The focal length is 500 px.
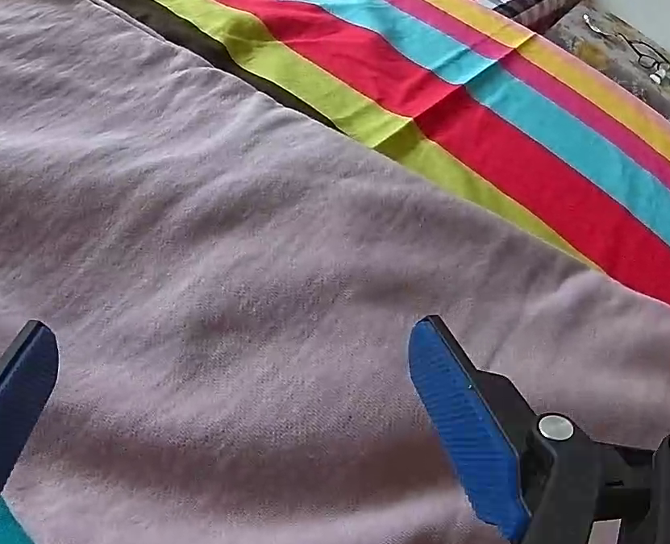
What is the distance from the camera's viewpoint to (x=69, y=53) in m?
0.231

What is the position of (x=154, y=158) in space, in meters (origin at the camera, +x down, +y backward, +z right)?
(-0.050, -0.205, -0.080)

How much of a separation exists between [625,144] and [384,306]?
28.0 centimetres

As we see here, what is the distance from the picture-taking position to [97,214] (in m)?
0.184

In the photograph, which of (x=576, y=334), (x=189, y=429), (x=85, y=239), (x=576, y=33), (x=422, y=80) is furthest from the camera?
(x=576, y=33)

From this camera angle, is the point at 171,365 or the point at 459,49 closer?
the point at 171,365

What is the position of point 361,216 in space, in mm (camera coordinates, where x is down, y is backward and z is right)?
(-23, -207, 11)

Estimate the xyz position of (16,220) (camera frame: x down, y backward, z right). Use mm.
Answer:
(-18, -173, -130)

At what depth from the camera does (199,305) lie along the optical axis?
0.575ft

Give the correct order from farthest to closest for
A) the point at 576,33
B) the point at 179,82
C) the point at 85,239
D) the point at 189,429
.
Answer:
the point at 576,33, the point at 179,82, the point at 85,239, the point at 189,429

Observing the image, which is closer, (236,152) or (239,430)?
(239,430)

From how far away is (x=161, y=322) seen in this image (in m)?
0.170

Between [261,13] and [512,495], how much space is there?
13.89 inches

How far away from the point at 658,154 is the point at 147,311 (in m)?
0.396

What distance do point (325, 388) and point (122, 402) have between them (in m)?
0.069

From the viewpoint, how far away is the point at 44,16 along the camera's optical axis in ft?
0.771

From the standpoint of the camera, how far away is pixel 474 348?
19.1cm

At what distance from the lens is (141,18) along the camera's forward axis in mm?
289

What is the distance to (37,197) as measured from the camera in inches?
7.03

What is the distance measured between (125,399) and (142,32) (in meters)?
0.213

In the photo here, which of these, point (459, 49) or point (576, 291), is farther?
point (459, 49)

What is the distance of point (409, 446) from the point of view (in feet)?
0.535

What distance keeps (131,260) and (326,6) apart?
289mm
